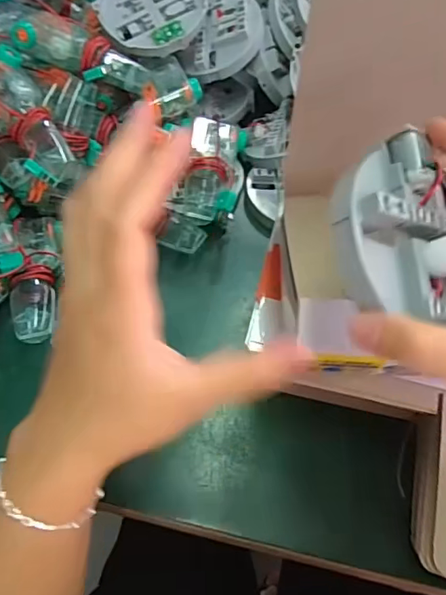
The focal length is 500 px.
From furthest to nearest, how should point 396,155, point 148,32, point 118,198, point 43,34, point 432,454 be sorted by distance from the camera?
point 148,32
point 43,34
point 432,454
point 396,155
point 118,198

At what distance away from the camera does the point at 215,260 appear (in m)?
0.474

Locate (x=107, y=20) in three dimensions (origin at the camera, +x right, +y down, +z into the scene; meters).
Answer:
(-0.113, -0.270, 0.477)

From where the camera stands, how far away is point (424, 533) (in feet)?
1.084

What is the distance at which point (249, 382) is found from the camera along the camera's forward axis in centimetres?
22.6

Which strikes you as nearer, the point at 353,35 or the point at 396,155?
the point at 396,155

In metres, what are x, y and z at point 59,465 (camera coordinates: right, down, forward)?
(-0.075, 0.077, 0.228)

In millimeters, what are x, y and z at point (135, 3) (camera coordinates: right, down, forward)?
(-86, -290, 483)

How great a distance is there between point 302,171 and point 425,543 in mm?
253

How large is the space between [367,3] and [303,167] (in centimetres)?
9.9

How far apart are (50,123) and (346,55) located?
0.258m

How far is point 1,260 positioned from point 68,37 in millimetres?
204

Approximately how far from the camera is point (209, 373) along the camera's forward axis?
0.223 meters

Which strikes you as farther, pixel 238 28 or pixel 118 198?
pixel 238 28

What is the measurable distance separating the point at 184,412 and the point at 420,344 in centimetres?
10.3

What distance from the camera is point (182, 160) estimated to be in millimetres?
194

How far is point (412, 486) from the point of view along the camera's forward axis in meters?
0.367

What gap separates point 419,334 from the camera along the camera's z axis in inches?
7.94

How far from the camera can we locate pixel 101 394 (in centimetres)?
21.7

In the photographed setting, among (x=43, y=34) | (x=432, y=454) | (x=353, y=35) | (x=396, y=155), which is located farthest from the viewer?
(x=43, y=34)

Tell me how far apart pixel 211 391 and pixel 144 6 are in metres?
0.423

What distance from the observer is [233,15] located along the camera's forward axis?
0.500 m

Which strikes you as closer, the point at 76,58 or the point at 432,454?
the point at 432,454
